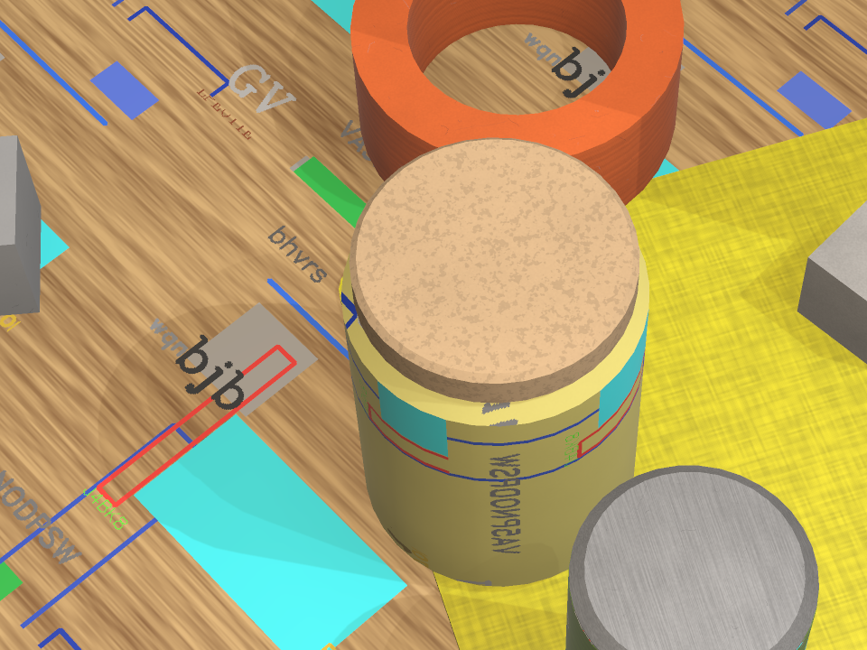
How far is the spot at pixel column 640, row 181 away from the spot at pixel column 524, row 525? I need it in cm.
Around 16.4 centimeters.

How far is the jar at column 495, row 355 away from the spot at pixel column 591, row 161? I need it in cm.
Around 16.3 centimeters.

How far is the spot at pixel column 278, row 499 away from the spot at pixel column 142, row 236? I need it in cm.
Around 11.7 centimeters.

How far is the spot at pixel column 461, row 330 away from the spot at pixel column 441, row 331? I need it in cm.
Around 0.5 centimeters.

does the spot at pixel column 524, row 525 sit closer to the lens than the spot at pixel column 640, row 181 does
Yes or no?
Yes.

